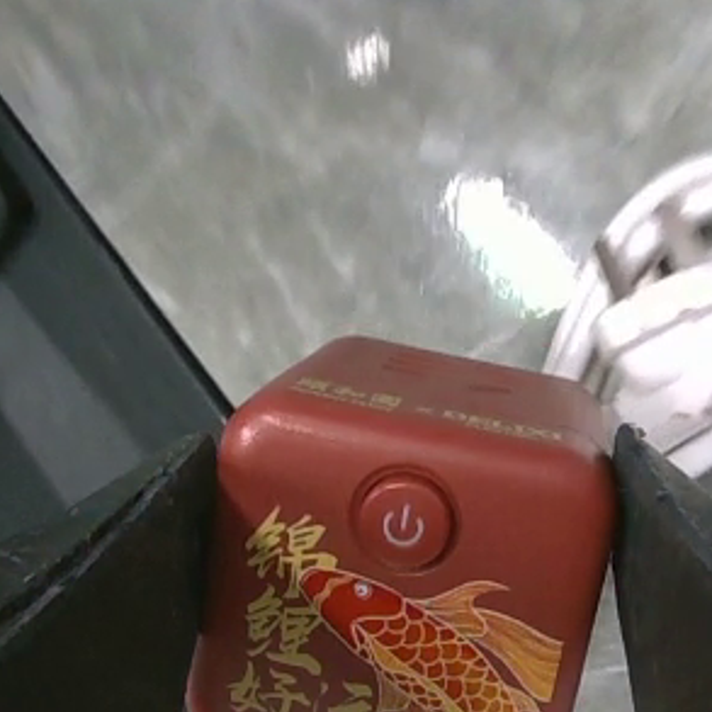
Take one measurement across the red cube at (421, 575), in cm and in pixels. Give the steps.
True span ≈ 5.2 cm
Edge pixels: (215, 540), (596, 606)
Apparent span = √((596 − 215)² + (606 − 540)²) = 387 px
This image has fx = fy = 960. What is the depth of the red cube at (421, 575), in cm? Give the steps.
Distance = focal length × true span / apparent span = 960 × 5.2 / 387 = 12.9 cm
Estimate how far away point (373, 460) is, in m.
0.127
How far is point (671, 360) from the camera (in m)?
0.196
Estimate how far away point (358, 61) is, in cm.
25.0
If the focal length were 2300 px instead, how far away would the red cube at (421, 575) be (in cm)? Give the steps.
Distance = focal length × true span / apparent span = 2300 × 5.2 / 387 = 30.9 cm
